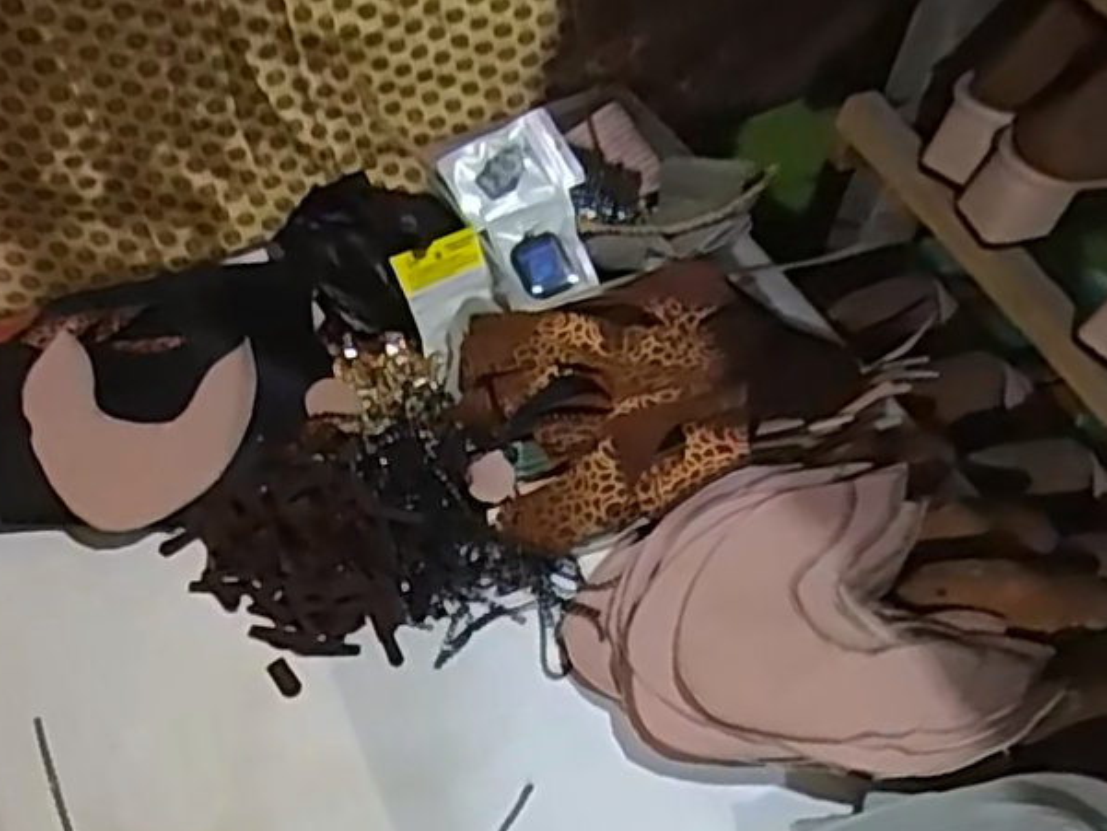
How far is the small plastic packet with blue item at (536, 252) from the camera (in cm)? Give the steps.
Edges: (521, 207), (558, 305)
Actual size ≈ 8.0 cm
Size in the image = √((558 - 521)² + (305 - 207)²) = 105 px
Focal length ≈ 1080 px
Depth = focal length · actual size / size in the image = 1080 · 8.0 / 105 = 82.3 cm
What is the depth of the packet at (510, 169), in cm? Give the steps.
Edges: (452, 201), (568, 145)
Actual size ≈ 10.3 cm
Size in the image = √((568 - 452)² + (201 - 145)²) = 129 px
Depth = focal length · actual size / size in the image = 1080 · 10.3 / 129 = 86.2 cm
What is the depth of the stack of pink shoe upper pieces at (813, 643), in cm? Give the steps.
Edges: (566, 649), (1051, 649)
Actual size ≈ 30.5 cm
Size in the image = 1051 - 566 = 485 px
Depth = focal length · actual size / size in the image = 1080 · 30.5 / 485 = 67.9 cm
